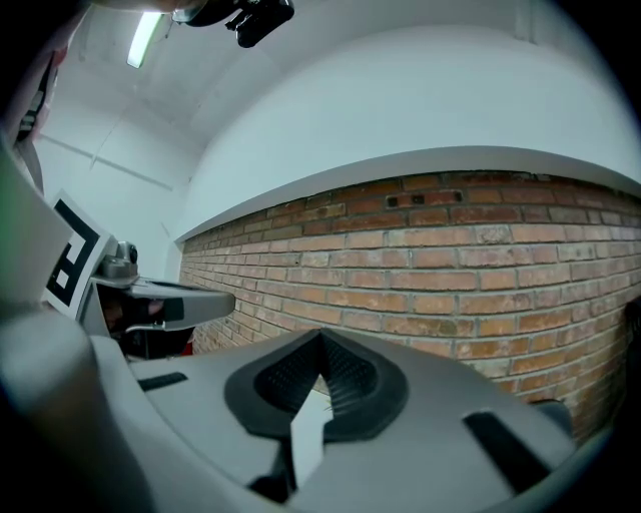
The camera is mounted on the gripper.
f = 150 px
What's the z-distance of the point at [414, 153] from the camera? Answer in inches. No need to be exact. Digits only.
11
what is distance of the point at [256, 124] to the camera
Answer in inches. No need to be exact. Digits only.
30
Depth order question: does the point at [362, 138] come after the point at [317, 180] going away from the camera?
No.
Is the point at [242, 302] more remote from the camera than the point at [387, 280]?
Yes.
